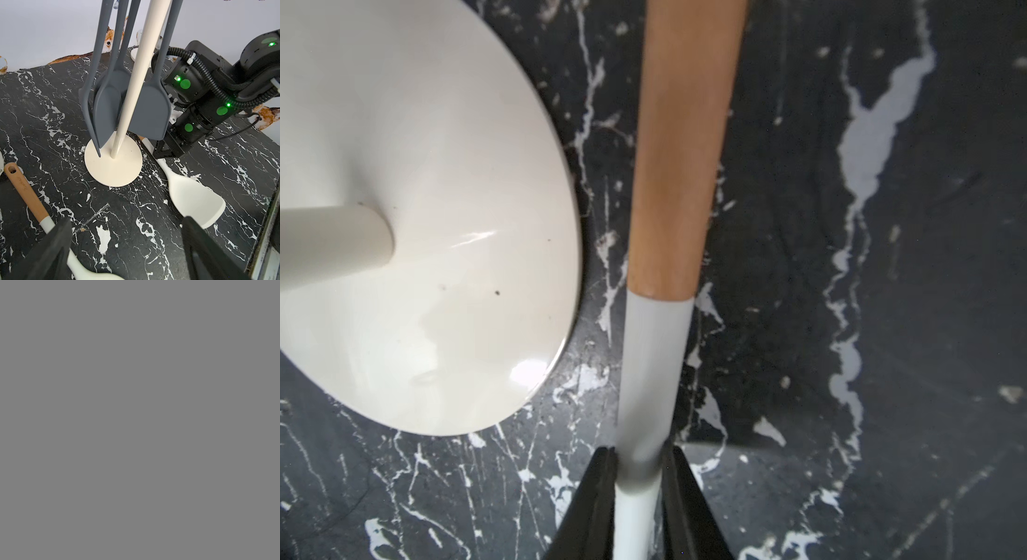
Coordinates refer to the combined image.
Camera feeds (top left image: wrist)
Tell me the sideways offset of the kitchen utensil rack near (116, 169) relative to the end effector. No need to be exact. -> Roughly 25 mm left for the kitchen utensil rack near (116, 169).
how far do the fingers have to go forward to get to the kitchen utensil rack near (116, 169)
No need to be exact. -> Something like 221 mm.
